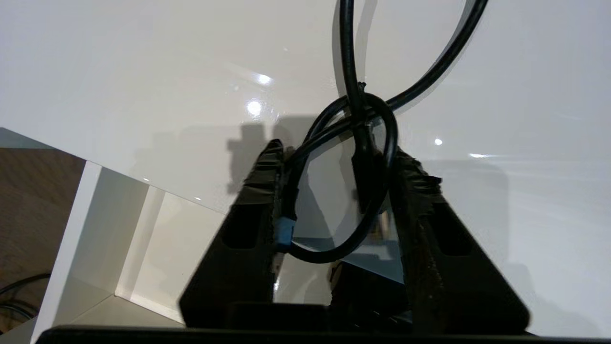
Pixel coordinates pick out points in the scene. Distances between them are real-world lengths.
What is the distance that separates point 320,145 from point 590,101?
0.323 ft

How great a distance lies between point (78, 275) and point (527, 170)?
0.28m

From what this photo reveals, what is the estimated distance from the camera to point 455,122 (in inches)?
4.39

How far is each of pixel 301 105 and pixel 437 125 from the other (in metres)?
0.05

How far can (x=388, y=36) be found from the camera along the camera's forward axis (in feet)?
0.37

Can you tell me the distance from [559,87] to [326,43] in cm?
8.6

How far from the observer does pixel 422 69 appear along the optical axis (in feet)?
0.37

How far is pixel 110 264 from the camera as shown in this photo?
24.7 cm

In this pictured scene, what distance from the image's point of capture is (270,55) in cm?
11.5

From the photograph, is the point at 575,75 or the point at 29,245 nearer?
the point at 575,75

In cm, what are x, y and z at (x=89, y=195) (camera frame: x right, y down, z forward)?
(-14.3, 1.5, 19.9)

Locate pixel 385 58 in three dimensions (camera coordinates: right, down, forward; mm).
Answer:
(29, -43, 114)

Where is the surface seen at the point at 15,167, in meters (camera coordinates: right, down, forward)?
(-0.576, -0.011, 0.597)

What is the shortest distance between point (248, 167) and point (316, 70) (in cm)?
4.5

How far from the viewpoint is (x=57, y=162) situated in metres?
0.59

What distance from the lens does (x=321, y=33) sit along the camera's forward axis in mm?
113

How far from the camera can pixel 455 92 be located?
4.38 inches

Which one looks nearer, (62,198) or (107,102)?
(107,102)

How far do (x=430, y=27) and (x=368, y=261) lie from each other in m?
0.09

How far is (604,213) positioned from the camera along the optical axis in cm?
11.0
